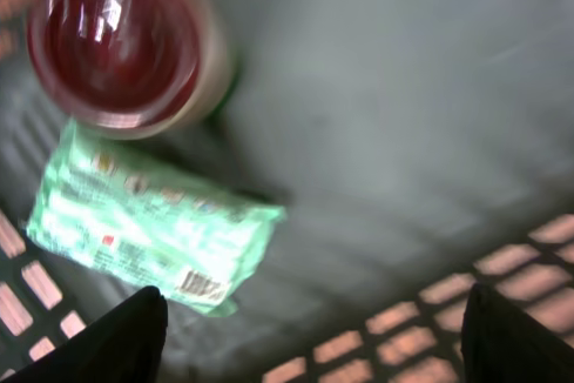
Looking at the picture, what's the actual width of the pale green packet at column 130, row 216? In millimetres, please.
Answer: 69 mm
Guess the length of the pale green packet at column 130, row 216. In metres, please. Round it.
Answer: 0.12 m
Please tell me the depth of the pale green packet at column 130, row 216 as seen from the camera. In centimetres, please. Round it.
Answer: 20 cm
